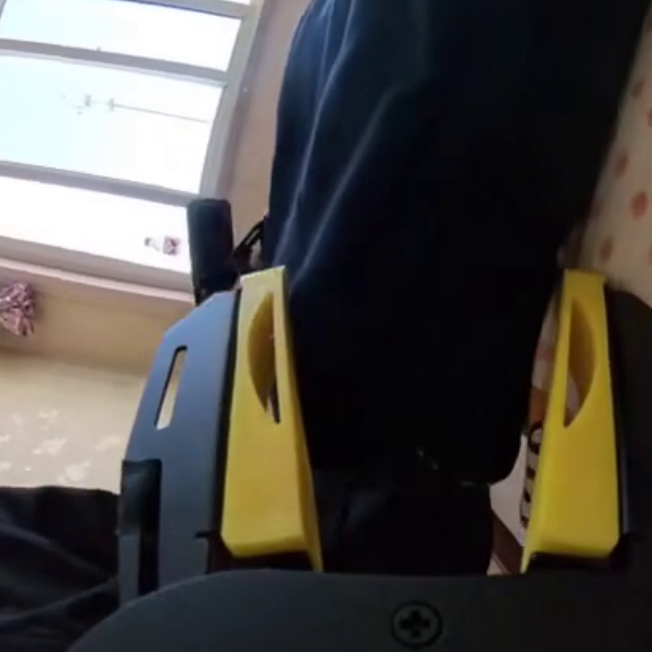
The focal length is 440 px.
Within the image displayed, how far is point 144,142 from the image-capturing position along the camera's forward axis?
5.617 feet

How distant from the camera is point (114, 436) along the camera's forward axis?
131.6cm

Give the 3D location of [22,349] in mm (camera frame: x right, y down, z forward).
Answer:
(-1296, 124, 1680)

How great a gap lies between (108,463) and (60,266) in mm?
986

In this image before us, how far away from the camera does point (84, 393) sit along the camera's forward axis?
152.1 centimetres

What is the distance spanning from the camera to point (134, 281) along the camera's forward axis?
179.4 cm

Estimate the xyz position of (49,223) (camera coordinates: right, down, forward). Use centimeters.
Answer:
(-123.6, -41.3, 174.7)

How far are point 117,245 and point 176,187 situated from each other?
1.160ft

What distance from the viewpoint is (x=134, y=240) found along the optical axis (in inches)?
70.76

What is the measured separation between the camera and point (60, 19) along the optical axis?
1513 mm

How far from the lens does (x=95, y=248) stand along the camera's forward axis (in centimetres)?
178.8

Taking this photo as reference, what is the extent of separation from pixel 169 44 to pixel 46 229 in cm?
94.6

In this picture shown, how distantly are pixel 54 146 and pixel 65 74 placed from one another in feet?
1.025

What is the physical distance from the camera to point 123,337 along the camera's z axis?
176.1 cm

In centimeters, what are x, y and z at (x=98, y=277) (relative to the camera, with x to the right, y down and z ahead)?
(-96.9, -18.6, 176.6)

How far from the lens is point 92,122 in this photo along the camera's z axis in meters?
1.667
